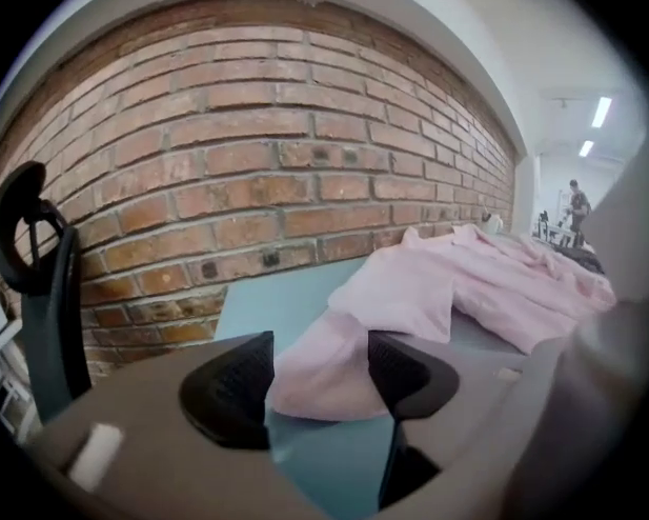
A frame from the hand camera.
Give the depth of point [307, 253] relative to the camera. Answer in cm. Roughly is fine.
30

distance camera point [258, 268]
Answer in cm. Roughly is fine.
27

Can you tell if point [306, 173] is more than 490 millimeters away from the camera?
No.

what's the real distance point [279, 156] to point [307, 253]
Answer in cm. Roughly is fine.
18

